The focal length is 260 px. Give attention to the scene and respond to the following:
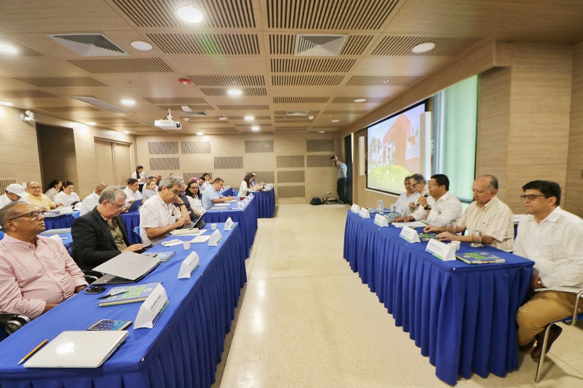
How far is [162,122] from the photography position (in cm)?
546

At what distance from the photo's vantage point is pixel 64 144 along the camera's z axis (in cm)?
740

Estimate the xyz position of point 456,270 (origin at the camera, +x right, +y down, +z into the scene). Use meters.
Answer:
(1.09, 0.50, 1.71)

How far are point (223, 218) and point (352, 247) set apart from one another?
2.23m

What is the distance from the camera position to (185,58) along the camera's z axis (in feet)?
10.3

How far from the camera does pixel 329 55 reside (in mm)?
3141

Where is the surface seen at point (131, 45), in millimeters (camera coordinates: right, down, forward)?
(-1728, -1605, 2799)

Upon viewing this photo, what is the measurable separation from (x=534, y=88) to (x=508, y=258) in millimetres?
2329

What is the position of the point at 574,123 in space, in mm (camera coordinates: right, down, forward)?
(3236, -806, 2955)

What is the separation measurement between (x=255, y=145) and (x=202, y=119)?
11.4 ft

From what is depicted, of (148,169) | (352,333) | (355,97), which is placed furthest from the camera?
(148,169)

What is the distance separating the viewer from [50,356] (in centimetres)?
96

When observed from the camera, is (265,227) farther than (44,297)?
Yes

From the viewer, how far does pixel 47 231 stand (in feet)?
11.2

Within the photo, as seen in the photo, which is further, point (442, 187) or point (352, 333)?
point (442, 187)

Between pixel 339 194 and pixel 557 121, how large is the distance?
7.91 meters

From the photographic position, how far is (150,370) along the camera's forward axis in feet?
3.47

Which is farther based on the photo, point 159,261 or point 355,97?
point 355,97

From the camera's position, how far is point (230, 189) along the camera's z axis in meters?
9.14

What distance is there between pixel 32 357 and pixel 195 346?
0.76 meters

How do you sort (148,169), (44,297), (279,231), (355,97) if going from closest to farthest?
(44,297) < (355,97) < (279,231) < (148,169)

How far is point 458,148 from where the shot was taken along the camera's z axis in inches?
165

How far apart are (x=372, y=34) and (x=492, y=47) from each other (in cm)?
142
